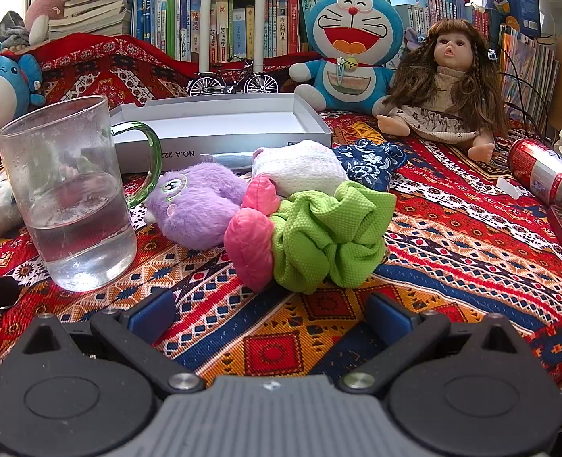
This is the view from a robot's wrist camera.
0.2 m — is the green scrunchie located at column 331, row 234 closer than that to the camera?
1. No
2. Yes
2.
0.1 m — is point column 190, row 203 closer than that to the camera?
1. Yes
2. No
2.
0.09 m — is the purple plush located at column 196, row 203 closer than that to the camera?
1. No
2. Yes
1.
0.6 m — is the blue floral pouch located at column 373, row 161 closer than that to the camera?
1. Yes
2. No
1.
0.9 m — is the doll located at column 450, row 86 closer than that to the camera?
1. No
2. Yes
2.
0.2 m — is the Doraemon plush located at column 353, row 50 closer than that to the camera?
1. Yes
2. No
2.
